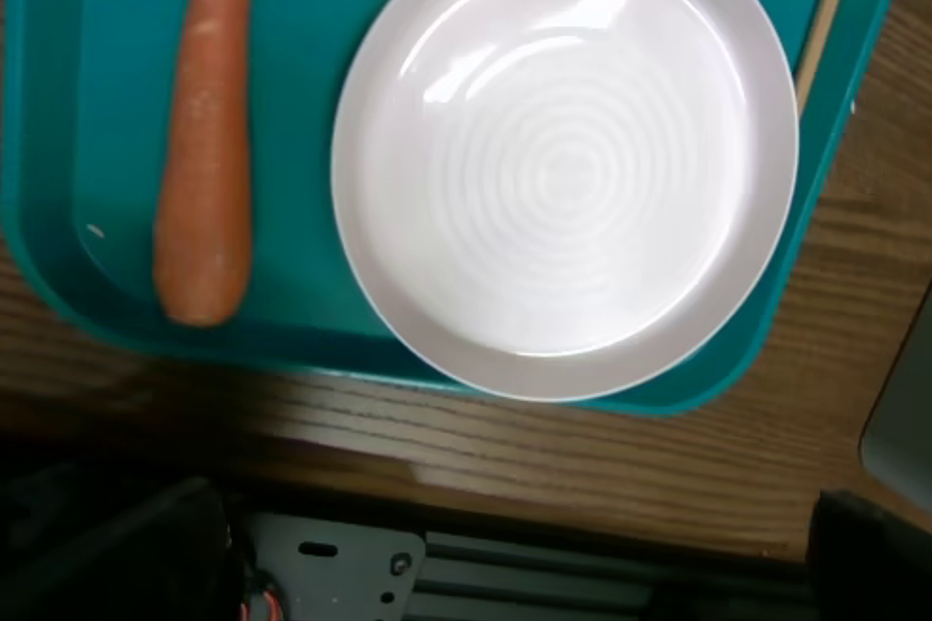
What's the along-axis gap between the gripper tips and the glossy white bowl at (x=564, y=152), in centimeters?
17.9 centimeters
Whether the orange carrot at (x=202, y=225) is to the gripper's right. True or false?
false
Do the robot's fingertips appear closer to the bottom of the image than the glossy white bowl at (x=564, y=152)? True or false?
true
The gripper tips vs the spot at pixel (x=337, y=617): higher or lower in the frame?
higher
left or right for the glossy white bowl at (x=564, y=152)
right
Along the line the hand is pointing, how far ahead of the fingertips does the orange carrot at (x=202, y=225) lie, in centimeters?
12.2 centimeters
